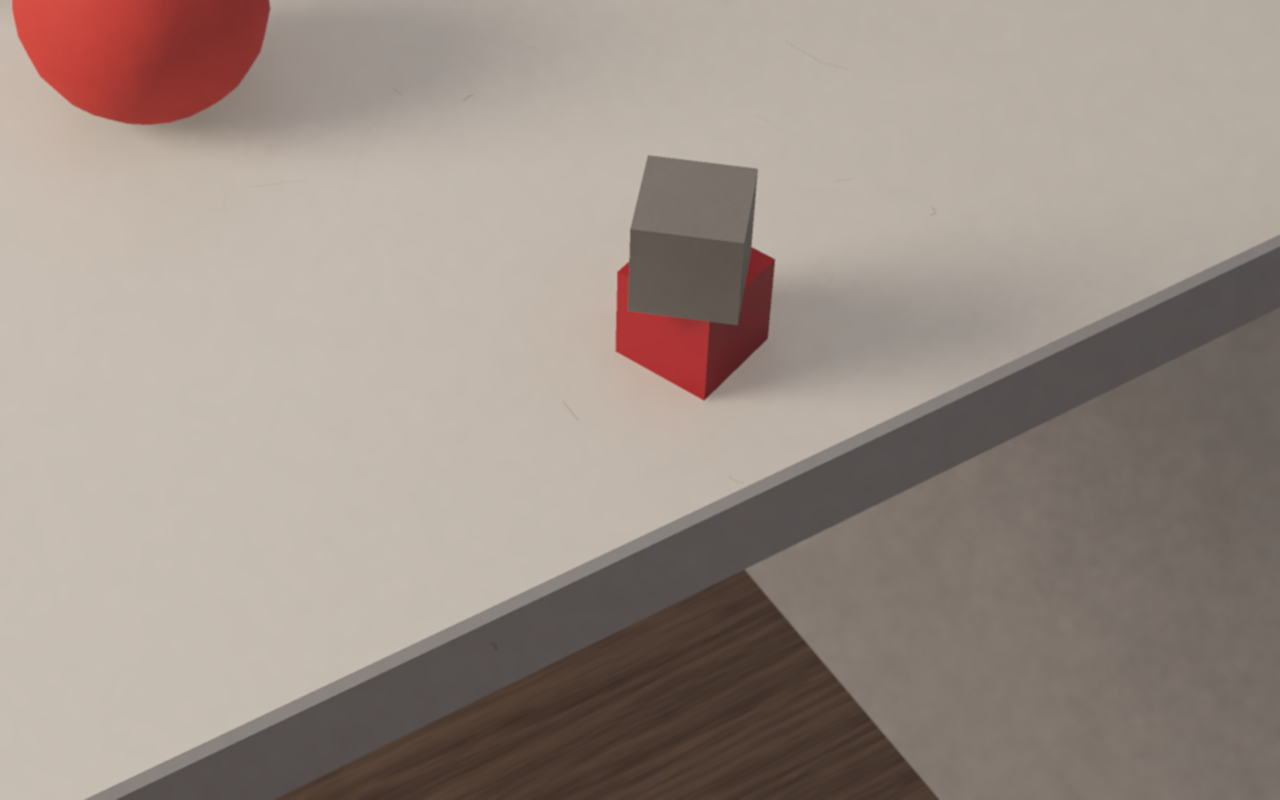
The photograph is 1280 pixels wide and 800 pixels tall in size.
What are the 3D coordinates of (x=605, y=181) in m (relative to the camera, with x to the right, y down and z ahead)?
(-0.009, -0.057, 0.602)

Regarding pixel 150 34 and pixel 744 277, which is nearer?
pixel 744 277

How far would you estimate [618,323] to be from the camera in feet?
1.810

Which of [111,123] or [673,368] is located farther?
[111,123]

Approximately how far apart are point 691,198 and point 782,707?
3.238ft

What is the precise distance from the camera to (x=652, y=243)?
1.688ft

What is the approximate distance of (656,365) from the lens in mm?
552

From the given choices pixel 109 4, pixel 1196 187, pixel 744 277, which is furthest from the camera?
pixel 1196 187

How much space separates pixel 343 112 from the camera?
24.34 inches

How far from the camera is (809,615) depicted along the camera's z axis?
4.888ft

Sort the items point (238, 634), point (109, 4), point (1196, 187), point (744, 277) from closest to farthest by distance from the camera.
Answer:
point (238, 634)
point (744, 277)
point (109, 4)
point (1196, 187)

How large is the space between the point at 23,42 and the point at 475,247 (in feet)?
0.417

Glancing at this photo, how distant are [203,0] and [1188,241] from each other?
0.256 m

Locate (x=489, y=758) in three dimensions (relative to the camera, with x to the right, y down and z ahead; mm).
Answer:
(-94, 223, 1441)

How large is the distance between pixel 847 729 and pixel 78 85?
96.6 cm

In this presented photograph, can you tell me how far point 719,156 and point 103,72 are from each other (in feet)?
0.522

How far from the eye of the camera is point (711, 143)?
2.012 feet

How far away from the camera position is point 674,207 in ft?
1.699

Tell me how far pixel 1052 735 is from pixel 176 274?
81.0 centimetres

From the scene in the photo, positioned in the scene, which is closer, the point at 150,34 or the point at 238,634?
the point at 238,634

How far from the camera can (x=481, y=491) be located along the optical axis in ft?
1.731

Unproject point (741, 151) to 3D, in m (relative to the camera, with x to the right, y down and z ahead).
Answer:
(0.027, -0.066, 0.611)

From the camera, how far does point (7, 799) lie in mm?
468
